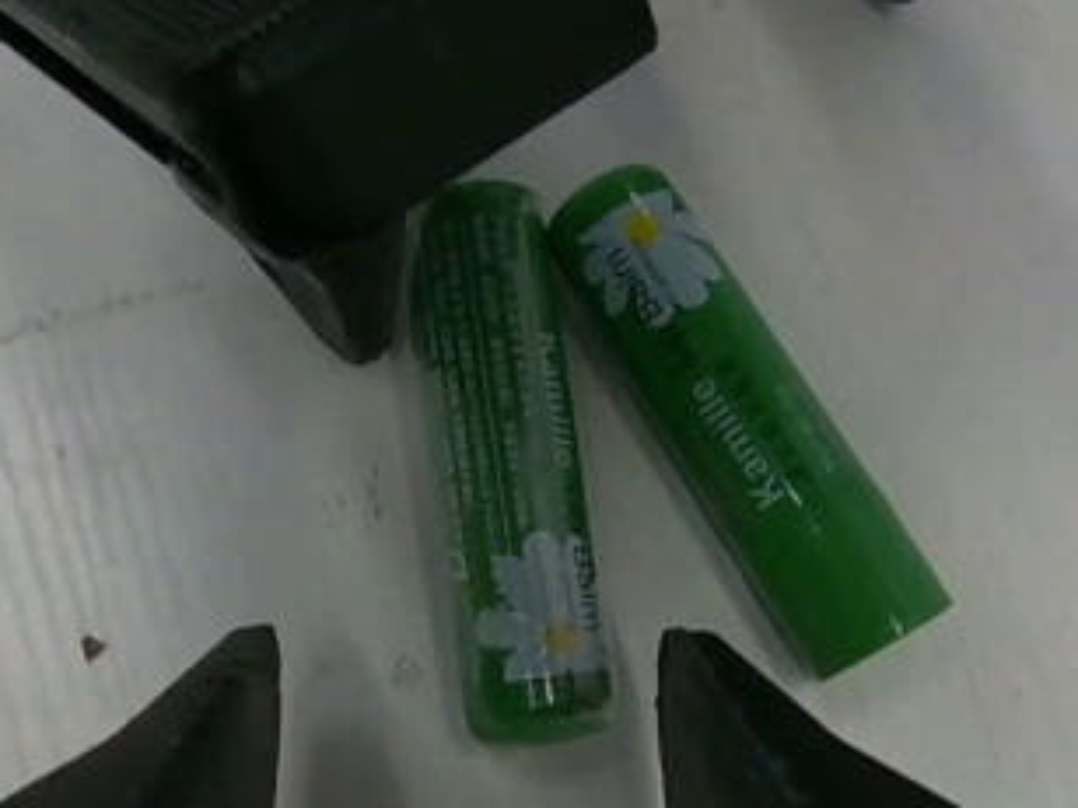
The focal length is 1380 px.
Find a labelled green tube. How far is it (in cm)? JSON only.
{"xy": [838, 575], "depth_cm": 15.9}
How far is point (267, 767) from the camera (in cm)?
13.9
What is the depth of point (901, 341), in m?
0.18
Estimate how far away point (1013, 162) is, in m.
0.19
